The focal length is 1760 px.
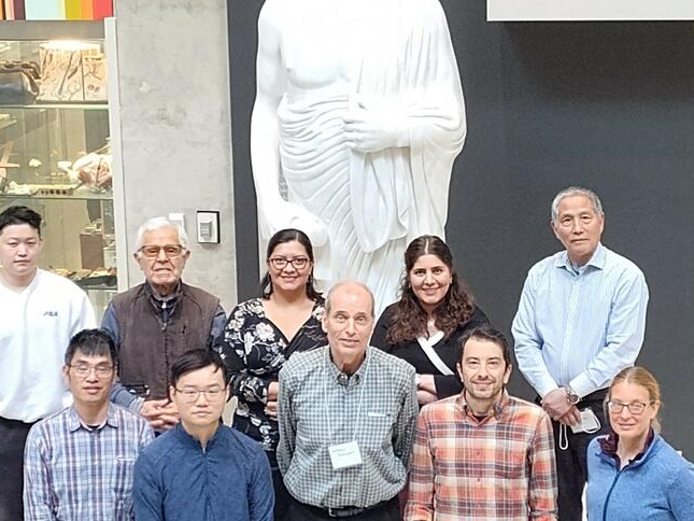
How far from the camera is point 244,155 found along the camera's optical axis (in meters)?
7.50

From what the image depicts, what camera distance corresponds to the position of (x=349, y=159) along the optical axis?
18.6 ft

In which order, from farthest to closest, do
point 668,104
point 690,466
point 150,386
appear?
1. point 668,104
2. point 150,386
3. point 690,466

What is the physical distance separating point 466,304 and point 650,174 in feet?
7.35

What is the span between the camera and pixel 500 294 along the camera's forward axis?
743 cm

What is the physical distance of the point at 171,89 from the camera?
298 inches

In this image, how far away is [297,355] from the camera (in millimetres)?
5033

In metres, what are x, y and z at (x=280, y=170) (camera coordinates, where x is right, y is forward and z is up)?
(-0.22, 5.84, 0.30)

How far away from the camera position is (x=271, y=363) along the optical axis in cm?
523

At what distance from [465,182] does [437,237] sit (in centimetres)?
206

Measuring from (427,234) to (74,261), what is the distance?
2839 mm

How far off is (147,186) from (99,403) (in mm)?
2746

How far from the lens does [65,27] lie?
770 cm

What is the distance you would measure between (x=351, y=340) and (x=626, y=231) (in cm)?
270

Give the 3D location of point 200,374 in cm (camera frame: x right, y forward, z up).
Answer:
(-40, 478, -31)

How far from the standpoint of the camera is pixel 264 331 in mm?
5236

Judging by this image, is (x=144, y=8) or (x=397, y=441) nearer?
(x=397, y=441)

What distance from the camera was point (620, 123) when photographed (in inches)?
285

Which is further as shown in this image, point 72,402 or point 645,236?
point 645,236

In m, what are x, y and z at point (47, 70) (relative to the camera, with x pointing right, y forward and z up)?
(-1.33, 7.89, 0.84)

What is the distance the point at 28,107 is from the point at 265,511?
142 inches

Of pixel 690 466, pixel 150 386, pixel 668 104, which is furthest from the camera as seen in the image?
pixel 668 104

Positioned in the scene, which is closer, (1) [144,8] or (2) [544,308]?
(2) [544,308]
